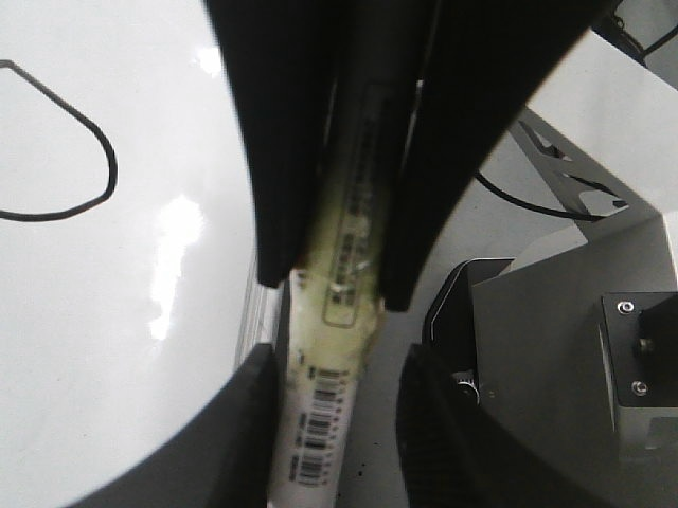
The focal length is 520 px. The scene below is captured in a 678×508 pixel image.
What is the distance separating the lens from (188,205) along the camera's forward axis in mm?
260

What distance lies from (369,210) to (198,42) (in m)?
0.245

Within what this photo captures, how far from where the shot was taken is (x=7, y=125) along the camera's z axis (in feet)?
0.750

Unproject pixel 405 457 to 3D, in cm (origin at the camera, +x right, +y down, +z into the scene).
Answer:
(1.3, 4.6, 10.7)

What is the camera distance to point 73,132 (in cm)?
24.2

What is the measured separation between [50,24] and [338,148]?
0.761ft

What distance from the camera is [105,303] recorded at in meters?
0.230

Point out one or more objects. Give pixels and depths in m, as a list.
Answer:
- marker (329, 402): 0.098 m

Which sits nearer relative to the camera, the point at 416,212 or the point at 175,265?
the point at 416,212

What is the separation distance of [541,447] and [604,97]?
426 mm

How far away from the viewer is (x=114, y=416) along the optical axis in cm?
22.1

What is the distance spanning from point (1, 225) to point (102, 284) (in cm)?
4.6

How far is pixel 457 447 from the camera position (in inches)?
2.97

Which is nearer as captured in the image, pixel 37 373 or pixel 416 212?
pixel 416 212

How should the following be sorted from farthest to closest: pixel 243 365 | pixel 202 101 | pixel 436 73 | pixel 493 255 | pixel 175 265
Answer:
pixel 493 255 → pixel 202 101 → pixel 175 265 → pixel 243 365 → pixel 436 73

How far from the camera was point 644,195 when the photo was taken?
413 millimetres

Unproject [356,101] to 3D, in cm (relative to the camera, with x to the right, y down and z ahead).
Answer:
(0.2, -1.9, 7.5)

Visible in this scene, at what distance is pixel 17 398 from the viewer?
0.676 ft
